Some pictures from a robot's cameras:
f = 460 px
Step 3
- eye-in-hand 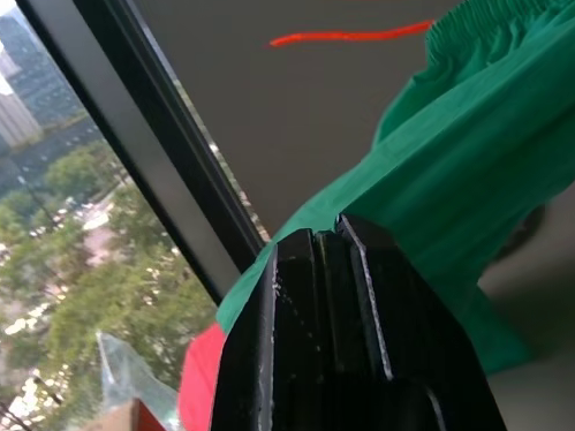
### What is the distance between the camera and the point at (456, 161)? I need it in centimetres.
11.7

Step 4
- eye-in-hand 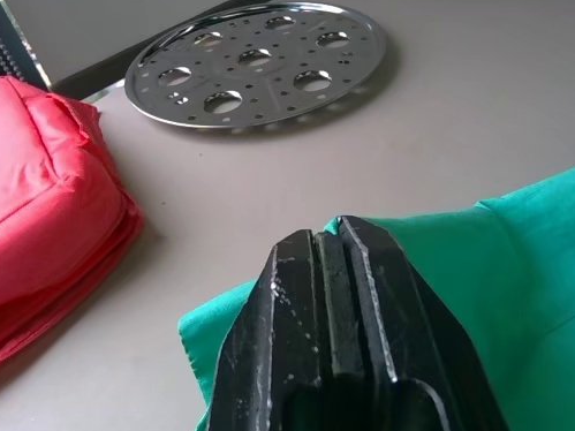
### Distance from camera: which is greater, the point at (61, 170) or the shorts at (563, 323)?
point at (61, 170)

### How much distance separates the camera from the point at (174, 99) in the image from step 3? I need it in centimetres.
70.8

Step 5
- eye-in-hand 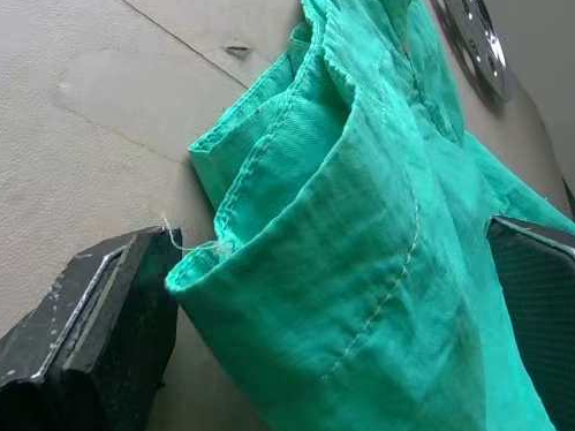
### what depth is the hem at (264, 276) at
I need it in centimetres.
7.6

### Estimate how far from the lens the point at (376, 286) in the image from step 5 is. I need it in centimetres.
8.9

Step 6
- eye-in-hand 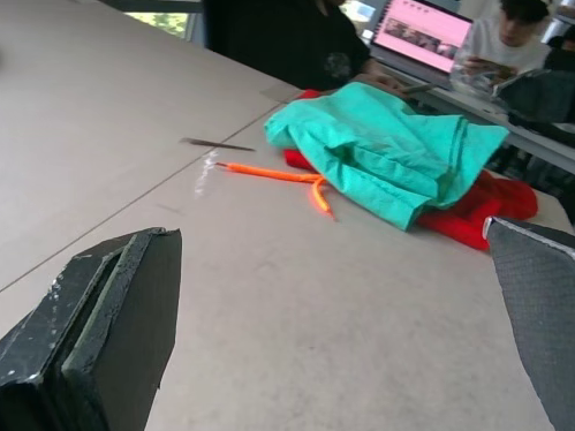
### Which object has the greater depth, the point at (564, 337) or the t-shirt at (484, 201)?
t-shirt at (484, 201)

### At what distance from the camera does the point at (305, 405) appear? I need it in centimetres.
20.6

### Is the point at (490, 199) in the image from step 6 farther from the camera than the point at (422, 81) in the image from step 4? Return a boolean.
True

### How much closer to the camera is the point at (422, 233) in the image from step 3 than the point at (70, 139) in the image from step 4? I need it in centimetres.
13.3

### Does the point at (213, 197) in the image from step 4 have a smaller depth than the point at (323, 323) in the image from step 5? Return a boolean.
False

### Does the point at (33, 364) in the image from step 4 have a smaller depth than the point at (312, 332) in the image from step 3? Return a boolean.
False

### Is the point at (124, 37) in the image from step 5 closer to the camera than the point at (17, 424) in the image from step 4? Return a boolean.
True

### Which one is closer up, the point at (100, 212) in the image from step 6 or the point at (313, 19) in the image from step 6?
point at (100, 212) in the image from step 6

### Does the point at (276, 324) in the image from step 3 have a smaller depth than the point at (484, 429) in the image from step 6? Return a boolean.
True

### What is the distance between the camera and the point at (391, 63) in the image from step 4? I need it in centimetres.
33.1

